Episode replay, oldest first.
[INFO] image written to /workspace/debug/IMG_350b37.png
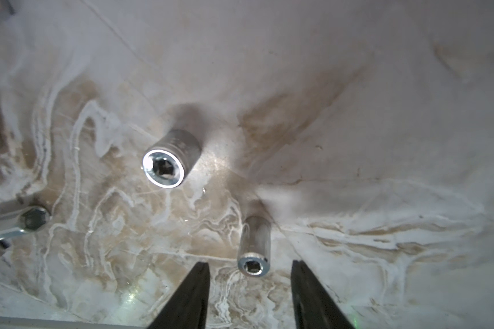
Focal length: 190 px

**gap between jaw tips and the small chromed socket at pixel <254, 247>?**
about 1 centimetre

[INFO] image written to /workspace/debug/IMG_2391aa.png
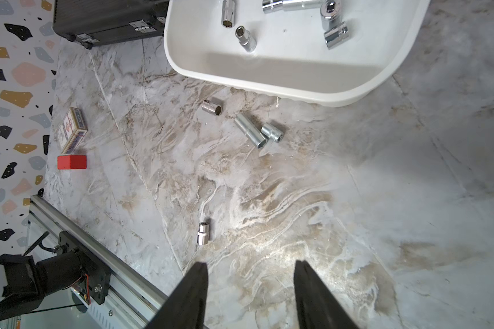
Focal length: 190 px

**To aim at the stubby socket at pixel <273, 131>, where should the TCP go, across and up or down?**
2 centimetres right, 2 centimetres up

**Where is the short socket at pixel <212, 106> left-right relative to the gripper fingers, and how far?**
6 centimetres left

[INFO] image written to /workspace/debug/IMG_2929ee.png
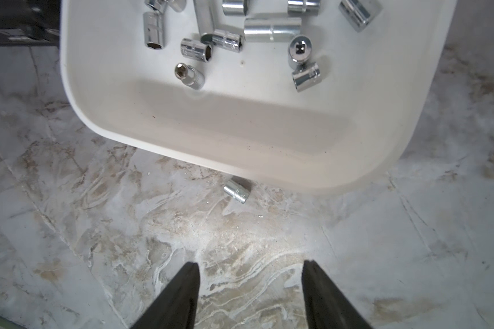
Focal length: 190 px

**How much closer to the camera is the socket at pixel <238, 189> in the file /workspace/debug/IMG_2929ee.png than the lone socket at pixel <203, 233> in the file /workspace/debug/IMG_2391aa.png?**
8 centimetres

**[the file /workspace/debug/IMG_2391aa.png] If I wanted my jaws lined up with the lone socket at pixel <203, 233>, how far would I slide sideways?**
7 centimetres left

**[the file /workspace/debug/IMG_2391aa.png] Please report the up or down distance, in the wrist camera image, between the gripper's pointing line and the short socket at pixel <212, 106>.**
3 centimetres up

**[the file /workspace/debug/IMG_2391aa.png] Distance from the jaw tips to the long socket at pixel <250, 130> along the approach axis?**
about 16 centimetres

